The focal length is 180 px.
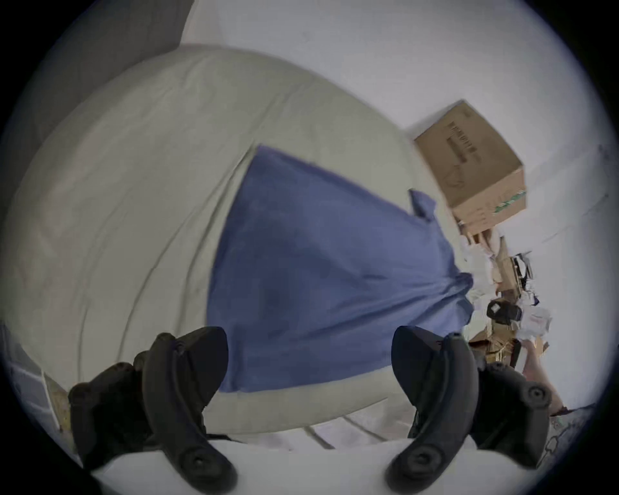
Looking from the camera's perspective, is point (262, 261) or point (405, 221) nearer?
point (262, 261)

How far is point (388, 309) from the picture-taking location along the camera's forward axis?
0.854ft

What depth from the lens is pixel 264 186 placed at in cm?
23.3

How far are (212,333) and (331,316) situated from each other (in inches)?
6.12

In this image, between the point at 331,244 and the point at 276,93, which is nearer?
the point at 331,244

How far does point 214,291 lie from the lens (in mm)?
159

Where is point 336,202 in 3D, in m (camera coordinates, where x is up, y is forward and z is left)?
(0.075, 0.291, -0.043)

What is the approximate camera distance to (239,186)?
0.704 feet

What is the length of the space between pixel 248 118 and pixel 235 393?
1.332 feet

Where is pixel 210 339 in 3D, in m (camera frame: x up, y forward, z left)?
(-0.044, 0.074, 0.049)

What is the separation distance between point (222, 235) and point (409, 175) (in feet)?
2.035

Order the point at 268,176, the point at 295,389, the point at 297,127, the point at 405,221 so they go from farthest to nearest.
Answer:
the point at 405,221
the point at 297,127
the point at 268,176
the point at 295,389

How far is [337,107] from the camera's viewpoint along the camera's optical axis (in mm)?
492

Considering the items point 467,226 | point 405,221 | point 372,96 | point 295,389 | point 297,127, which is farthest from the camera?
point 467,226

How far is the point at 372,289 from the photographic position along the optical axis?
10.17 inches

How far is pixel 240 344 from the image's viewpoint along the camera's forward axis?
15.0 centimetres

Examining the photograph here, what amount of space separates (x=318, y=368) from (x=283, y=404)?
5.7 centimetres

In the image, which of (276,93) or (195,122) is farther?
(276,93)

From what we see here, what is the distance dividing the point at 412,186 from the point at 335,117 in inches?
12.95

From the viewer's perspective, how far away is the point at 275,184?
244 millimetres

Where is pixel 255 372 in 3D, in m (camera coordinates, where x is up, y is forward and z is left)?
(-0.119, 0.145, 0.052)

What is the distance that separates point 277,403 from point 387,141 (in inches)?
31.44

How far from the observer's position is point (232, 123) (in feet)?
0.813
